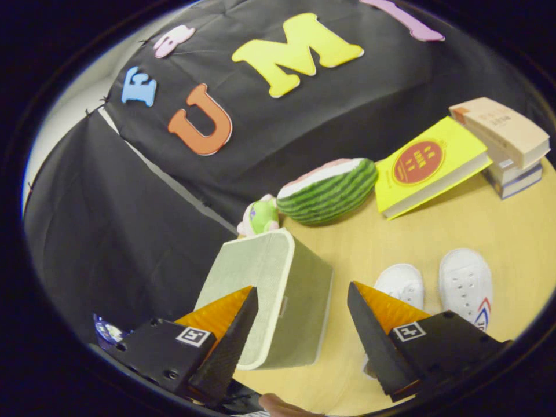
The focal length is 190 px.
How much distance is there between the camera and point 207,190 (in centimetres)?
97.0

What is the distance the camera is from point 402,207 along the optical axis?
338mm

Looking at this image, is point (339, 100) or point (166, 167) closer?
point (339, 100)

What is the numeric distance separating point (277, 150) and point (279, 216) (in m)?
0.291

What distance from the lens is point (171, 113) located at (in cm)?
64.5

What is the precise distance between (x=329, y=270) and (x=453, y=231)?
0.278 metres

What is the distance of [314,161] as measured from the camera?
2.224 ft

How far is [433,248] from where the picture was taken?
9.77 inches

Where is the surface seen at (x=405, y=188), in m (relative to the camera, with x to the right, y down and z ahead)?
(0.264, -0.050, 0.323)

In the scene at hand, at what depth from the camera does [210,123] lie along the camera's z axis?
0.657 meters

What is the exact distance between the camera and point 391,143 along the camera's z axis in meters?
0.523

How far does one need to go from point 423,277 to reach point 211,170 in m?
0.910

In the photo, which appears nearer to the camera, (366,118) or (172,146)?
(366,118)

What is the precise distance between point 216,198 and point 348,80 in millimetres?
895

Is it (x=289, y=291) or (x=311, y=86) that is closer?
(x=289, y=291)

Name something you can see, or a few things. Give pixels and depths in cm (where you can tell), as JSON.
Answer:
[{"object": "small green plush toy", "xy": [260, 216], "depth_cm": 58.4}, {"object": "watermelon-shaped cushion", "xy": [328, 191], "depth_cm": 41.4}, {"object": "white shoe", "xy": [402, 284]}, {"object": "pale grey-green fabric storage box", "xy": [275, 295]}, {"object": "yellow book", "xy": [426, 165], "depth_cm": 28.3}]

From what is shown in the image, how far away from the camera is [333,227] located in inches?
19.12

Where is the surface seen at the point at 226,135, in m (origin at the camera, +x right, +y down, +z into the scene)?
(-0.215, -0.338, 0.684)
